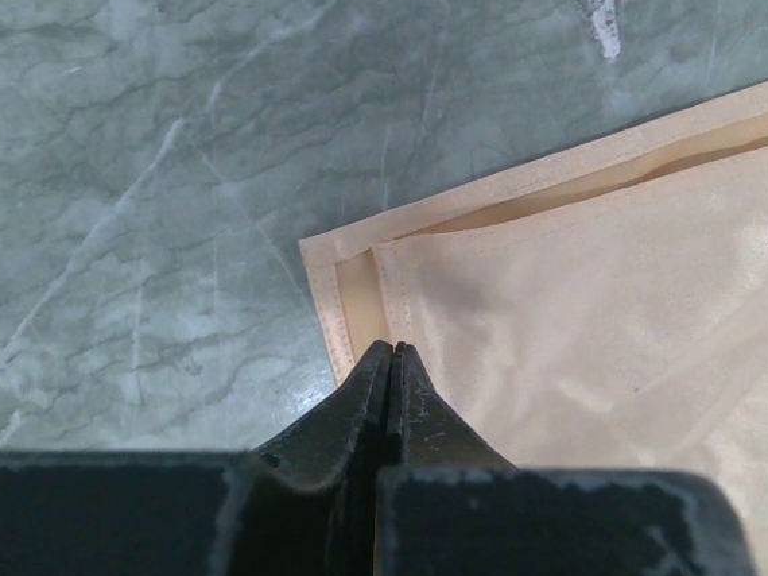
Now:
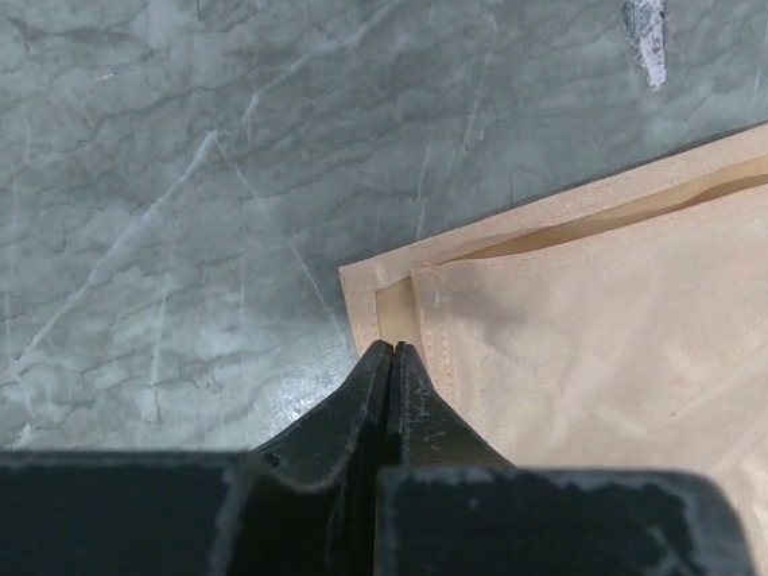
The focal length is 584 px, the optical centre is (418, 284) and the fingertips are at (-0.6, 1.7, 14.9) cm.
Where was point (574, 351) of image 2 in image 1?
[534, 325]
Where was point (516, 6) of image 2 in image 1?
out of view
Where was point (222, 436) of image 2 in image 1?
[204, 417]
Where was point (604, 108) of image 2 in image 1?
[560, 82]
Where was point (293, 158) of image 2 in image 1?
[257, 143]
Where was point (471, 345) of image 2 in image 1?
[432, 320]
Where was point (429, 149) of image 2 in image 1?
[389, 129]
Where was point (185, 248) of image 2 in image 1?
[158, 234]
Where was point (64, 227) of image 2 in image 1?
[41, 217]
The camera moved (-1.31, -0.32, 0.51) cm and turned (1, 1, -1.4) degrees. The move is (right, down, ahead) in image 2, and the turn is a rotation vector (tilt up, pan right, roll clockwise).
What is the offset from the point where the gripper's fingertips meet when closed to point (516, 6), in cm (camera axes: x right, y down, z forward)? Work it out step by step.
Same point in image 1: out of view, so can't triangulate
Depth by eye ≈ 14.8 cm
Right of the camera = (x - centre x) · depth / focal length = (516 - 418) · 14.8 / 584 = 2.5 cm
Down from the camera = (y - centre y) · depth / focal length = (6 - 284) · 14.8 / 584 = -7.0 cm
From the fingertips = (right, down, depth) - fingertips = (2.5, -7.0, 14.8) - (-0.6, 1.7, 14.9) = (3.1, -8.7, -0.1) cm
Would closing now pinch that exact spot? no
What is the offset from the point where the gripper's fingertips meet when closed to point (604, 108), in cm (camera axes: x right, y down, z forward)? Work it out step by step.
Same point in image 1: (560, 82)
Lens distortion: small
With the camera's turn undone = (560, 82) rotated by (-1, -1, 1.4) degrees = (553, 98)
Parallax in x = 553 - 604 = -51 px
Pixels from centre = 553 - 418 = 135 px
Depth = (focal length · move right - pixels from centre · move ahead) / parallax = (584 · (-1.31) - 135 · 0.51) / (-51) = (-765.04 - 68.85) / (-51) = -833.89 / (-51) = 16.4 cm
Right of the camera = (x - centre x) · depth / focal length = (604 - 418) · 16.4 / 584 = 5.2 cm
Down from the camera = (y - centre y) · depth / focal length = (108 - 284) · 16.4 / 584 = -4.9 cm
From the fingertips = (right, down, depth) - fingertips = (5.2, -4.9, 16.4) - (-0.6, 1.7, 14.9) = (5.8, -6.6, 1.5) cm
Would closing now pinch that exact spot? no
